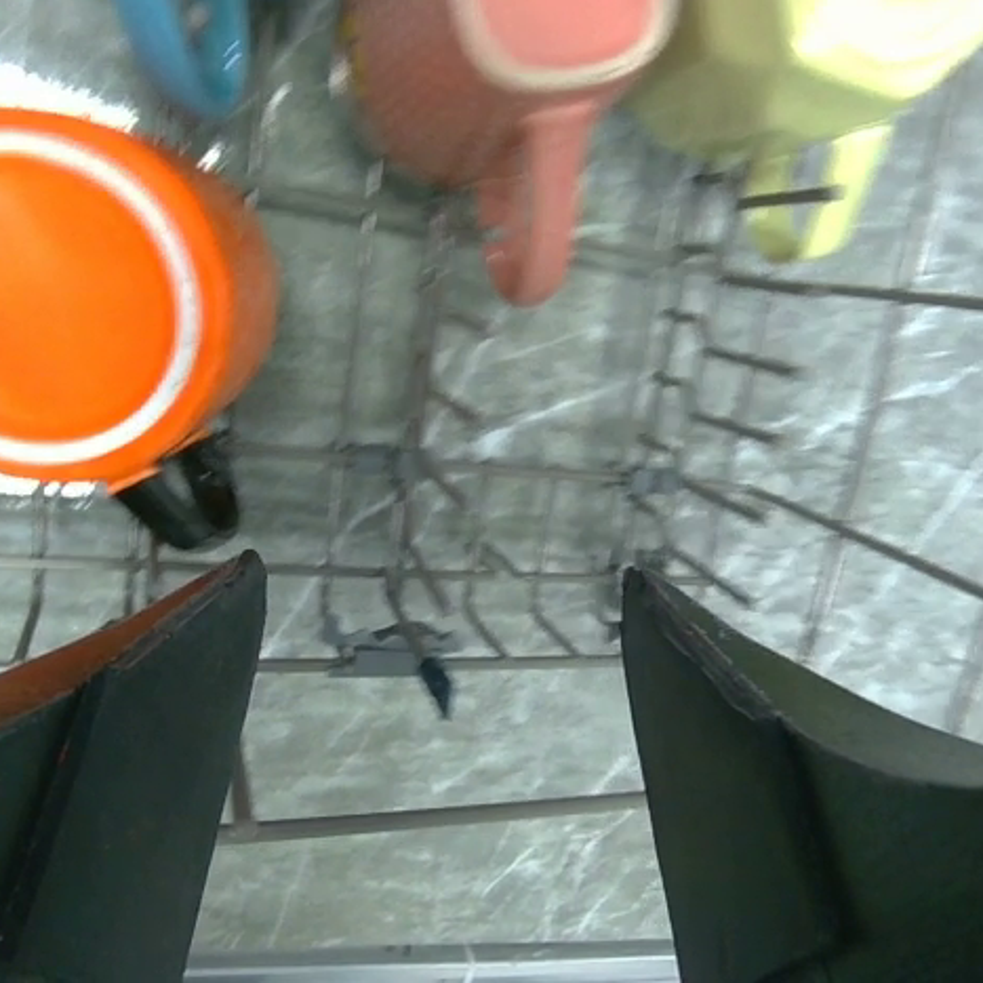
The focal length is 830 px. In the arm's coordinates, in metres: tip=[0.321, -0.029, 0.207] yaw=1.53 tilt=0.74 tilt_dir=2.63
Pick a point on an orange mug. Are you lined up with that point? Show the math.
Orange mug: at (34, 289)
Spot straight below the gripper: (274, 420)
Gap right in the picture ~ -0.067 m
Gap up in the picture ~ 0.050 m
Picture right, in the arm's axes = (cos(yaw), sin(yaw)) = (cos(1.53), sin(1.53)) = (0.041, 0.999)
Picture up, in the arm's axes = (-sin(yaw), cos(yaw)) = (-0.999, 0.041)
Move = gap right * picture right + gap up * picture up = -0.067 * (0.041, 0.999) + 0.050 * (-0.999, 0.041) = (-0.053, -0.065) m
New position = tip + move = (0.321, -0.029) + (-0.053, -0.065) = (0.268, -0.094) m
Distance to move = sqrt((-0.053)**2 + (-0.065)**2) = 0.084 m
Lined up (within 0.02 m)? 0.084 >= 0.02, so no
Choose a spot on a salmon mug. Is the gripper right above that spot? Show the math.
Salmon mug: at (520, 57)
Spot straight below the gripper: (274, 420)
Gap right in the picture ~ 0.032 m
Gap up in the picture ~ 0.099 m
Picture right, in the arm's axes = (cos(yaw), sin(yaw)) = (cos(1.53), sin(1.53)) = (0.041, 0.999)
Picture up, in the arm's axes = (-sin(yaw), cos(yaw)) = (-0.999, 0.041)
Move = gap right * picture right + gap up * picture up = 0.032 * (0.041, 0.999) + 0.099 * (-0.999, 0.041) = (-0.098, 0.036) m
New position = tip + move = (0.321, -0.029) + (-0.098, 0.036) = (0.223, 0.007) m
Distance to move = sqrt((-0.098)**2 + 0.036**2) = 0.104 m
Lined up (within 0.02 m)? 0.104 >= 0.02, so no
